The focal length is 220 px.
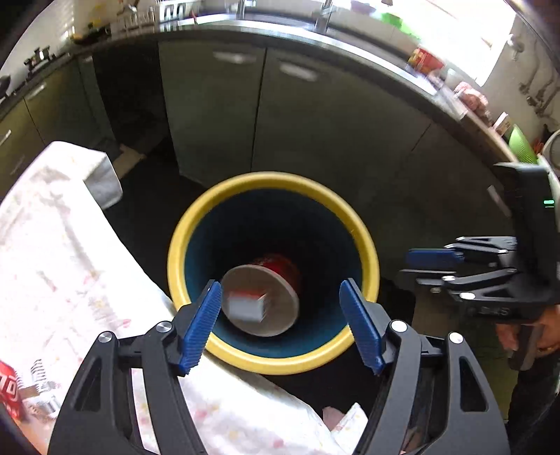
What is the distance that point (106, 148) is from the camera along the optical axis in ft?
3.43

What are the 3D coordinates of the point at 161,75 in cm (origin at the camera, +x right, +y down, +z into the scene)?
(-41.4, -55.2, 53.3)

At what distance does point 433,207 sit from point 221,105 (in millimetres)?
722

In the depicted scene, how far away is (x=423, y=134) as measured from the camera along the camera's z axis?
381 mm

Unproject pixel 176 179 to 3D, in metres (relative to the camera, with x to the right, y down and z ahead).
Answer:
(-0.529, -0.267, 1.012)

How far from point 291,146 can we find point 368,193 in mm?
277

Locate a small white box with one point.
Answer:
(245, 307)

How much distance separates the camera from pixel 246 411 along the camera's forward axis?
125 millimetres

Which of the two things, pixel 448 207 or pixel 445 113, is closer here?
pixel 445 113

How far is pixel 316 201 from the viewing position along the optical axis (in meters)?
0.31

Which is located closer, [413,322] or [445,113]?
[445,113]

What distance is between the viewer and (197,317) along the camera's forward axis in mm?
81

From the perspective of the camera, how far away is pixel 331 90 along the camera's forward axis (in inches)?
16.21

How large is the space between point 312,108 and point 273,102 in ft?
0.36

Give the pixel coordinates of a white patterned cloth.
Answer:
(69, 263)

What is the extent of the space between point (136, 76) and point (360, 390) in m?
1.61

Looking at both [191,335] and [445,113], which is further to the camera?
[445,113]

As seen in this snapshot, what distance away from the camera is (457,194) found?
0.44 metres

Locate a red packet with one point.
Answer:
[6,389]

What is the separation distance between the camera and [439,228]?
562 millimetres
